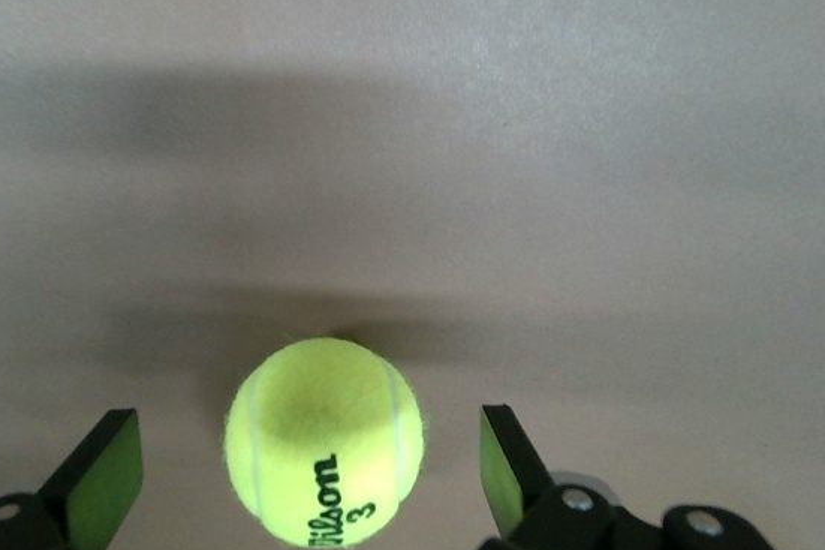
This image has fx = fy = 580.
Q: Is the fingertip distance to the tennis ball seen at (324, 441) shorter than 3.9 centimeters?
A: yep
